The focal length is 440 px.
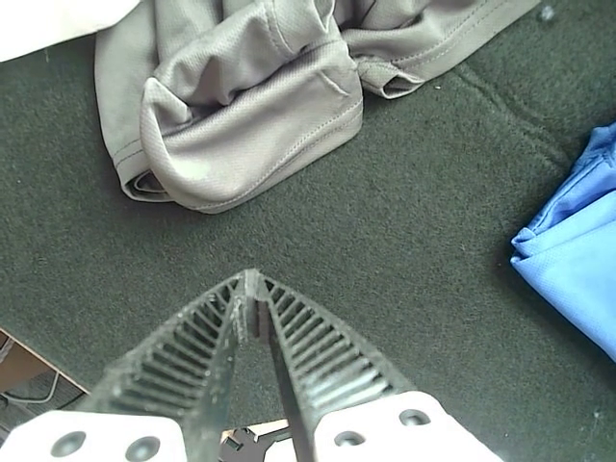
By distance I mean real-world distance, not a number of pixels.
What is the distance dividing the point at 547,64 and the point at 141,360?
234mm

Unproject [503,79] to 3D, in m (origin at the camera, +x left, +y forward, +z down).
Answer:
(-0.107, 0.228, -0.076)

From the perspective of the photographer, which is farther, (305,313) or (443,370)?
(443,370)

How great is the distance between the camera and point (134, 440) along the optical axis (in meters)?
0.07

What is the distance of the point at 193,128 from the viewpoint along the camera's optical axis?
0.652ft

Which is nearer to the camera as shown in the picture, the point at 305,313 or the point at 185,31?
the point at 305,313

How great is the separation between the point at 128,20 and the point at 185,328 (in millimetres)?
165

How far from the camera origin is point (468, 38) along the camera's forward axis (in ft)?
0.73

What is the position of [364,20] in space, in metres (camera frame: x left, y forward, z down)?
(-0.033, 0.215, -0.100)

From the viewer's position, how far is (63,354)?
283 millimetres

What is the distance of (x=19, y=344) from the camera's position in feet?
0.96

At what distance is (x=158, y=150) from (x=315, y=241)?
0.352 feet

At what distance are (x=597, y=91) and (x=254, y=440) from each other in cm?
27.6

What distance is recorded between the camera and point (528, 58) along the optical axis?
224mm

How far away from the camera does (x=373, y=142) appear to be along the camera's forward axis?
0.24 m

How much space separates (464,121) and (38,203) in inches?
9.66

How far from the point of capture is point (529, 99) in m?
0.23

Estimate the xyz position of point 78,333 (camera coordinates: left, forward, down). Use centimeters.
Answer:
(13.8, 27.8, 6.8)

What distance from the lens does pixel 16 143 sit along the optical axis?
24.8cm

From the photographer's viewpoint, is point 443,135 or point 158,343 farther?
point 443,135

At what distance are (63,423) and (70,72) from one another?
0.22 metres
